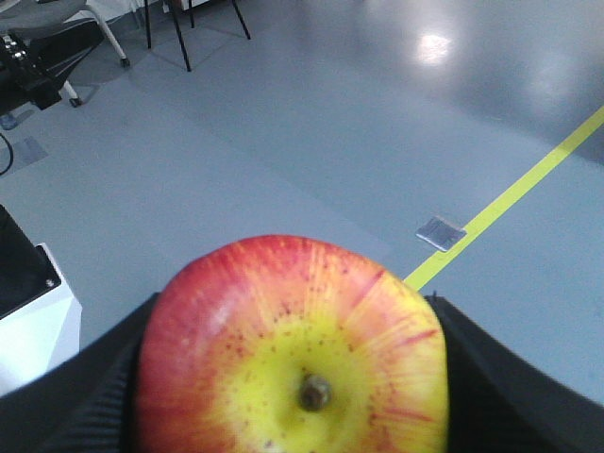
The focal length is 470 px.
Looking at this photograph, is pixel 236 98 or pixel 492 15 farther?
pixel 492 15

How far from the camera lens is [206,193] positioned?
72.69 inches

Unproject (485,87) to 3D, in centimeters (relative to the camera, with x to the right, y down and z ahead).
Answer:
(84.6, -57.4, 216.4)

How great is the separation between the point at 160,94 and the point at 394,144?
4.321 feet

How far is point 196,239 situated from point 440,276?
838 mm

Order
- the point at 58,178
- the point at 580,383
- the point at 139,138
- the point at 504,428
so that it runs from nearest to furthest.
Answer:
the point at 504,428 < the point at 580,383 < the point at 58,178 < the point at 139,138

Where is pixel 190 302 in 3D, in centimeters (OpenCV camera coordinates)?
(-2.2, 1.8, 9.4)

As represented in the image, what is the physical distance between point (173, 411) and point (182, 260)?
1.565 meters

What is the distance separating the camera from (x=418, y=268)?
56.86 inches

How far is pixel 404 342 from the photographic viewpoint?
0.092 meters

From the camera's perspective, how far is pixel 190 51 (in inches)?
112.93

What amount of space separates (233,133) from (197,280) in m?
2.105

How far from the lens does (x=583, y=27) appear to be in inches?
97.62

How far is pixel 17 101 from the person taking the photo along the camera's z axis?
40.9cm

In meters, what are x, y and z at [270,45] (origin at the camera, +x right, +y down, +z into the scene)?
(-0.190, -0.993, 2.798)

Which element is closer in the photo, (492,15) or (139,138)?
(139,138)

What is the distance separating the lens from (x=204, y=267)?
99 mm

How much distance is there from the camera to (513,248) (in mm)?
1454

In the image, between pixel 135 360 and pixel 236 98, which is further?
pixel 236 98

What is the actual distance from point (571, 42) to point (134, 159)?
87.17 inches

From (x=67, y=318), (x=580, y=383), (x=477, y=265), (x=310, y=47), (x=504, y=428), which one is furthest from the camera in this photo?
(x=310, y=47)

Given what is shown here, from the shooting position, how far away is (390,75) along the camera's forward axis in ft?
7.723

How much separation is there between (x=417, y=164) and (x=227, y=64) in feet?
4.575
